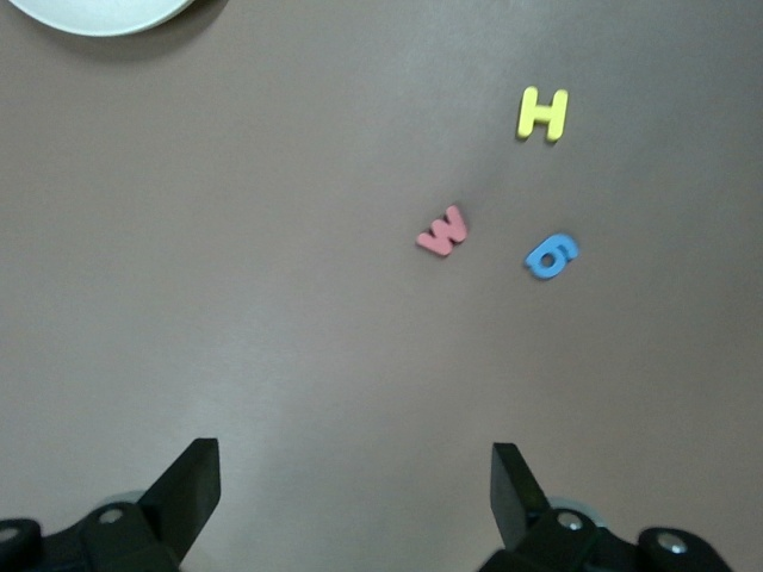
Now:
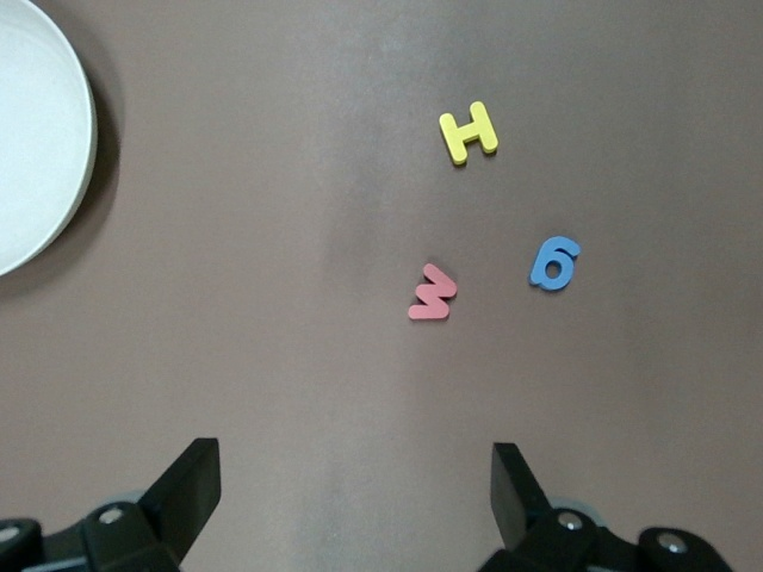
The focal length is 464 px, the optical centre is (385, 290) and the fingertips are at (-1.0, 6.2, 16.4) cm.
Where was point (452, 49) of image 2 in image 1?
[568, 32]
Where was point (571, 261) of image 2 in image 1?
[565, 261]
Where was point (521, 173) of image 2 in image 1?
[566, 170]
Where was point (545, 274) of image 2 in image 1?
[539, 261]
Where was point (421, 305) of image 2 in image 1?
[431, 236]
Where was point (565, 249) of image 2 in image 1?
[566, 249]
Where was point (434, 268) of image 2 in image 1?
[456, 212]
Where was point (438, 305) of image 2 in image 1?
[444, 243]
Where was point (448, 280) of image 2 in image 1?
[462, 227]
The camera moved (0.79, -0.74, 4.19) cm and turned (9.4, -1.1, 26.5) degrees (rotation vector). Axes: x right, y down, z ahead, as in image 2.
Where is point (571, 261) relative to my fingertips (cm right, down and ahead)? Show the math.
Same point in image 1: (565, 261)
Lens distortion: small
With the camera's turn undone = (565, 261) rotated by (-9.4, 1.1, -26.5) degrees = (558, 255)
Parallax in x = 558 - 571 = -13 px
Pixels from centre = 558 - 385 = 173 px
Depth = (focal length * move right - pixels from centre * move ahead) / parallax = (464 * 0.79 - 173 * 4.19) / (-13) = (366.56 - 724.87) / (-13) = -358.31 / (-13) = 27.6 cm
Right of the camera = (x - centre x) * depth / focal length = (571 - 385) * 27.6 / 464 = 11.1 cm
Down from the camera = (y - centre y) * depth / focal length = (261 - 290) * 27.6 / 464 = -1.7 cm
From the fingertips = (right, down, depth) - fingertips = (11.1, -1.7, 27.6) - (-1.0, 6.2, 16.4) = (12.1, -7.9, 11.2) cm
Is that point where the fingertips would close? no
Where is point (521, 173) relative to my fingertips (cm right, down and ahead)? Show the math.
Same point in image 1: (566, 170)
Lens distortion: small
With the camera's turn undone = (566, 170) rotated by (-9.4, 1.1, -26.5) degrees = (515, 179)
Parallax in x = 515 - 521 = -6 px, too small to triangulate
Depth ≈ 29.4 cm
Right of the camera = (x - centre x) * depth / focal length = (521 - 385) * 29.4 / 464 = 8.6 cm
Down from the camera = (y - centre y) * depth / focal length = (173 - 290) * 29.4 / 464 = -7.4 cm
From the fingertips = (right, down, depth) - fingertips = (8.6, -7.4, 29.4) - (-1.0, 6.2, 16.4) = (9.6, -13.6, 13.0) cm
Is that point where the fingertips would close? no
